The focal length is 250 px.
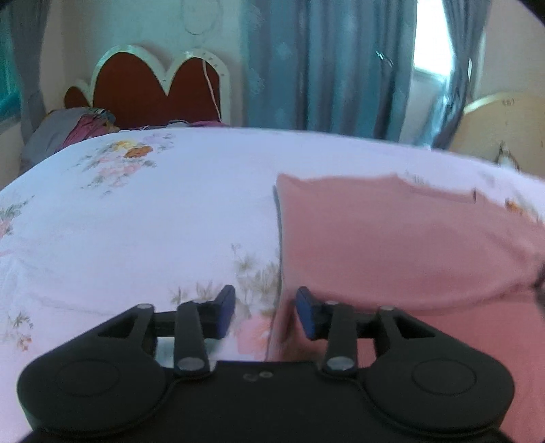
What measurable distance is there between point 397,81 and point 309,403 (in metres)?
1.36

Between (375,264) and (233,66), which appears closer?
(375,264)

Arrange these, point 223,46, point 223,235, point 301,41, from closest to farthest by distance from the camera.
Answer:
point 223,235
point 301,41
point 223,46

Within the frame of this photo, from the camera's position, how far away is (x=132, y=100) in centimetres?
127.4

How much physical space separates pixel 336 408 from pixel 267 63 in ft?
4.41

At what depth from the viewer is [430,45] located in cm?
85.6

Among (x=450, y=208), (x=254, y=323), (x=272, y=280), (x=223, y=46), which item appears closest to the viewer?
(x=254, y=323)

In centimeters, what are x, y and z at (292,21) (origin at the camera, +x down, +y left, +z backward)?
(-100.7, -12.1, -90.3)

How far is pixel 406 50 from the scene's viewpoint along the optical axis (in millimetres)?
845

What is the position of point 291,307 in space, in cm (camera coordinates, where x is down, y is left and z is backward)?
(5.5, -1.7, -17.7)

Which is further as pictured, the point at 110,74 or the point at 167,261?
the point at 110,74

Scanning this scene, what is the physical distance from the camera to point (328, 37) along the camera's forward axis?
94.2 centimetres

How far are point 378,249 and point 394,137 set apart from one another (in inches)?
46.77

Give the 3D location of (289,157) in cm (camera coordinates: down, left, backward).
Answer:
(-12.2, -3.7, -40.5)

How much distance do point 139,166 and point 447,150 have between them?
149.5 centimetres

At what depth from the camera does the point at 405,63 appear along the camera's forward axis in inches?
34.91

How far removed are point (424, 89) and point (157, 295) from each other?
154.2cm

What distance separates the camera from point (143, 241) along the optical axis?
24.1cm

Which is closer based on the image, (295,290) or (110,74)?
(295,290)

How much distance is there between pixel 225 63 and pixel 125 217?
1.26 m

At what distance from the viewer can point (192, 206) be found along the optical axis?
0.29 metres

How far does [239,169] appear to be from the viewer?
367 millimetres

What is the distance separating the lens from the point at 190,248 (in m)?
0.23
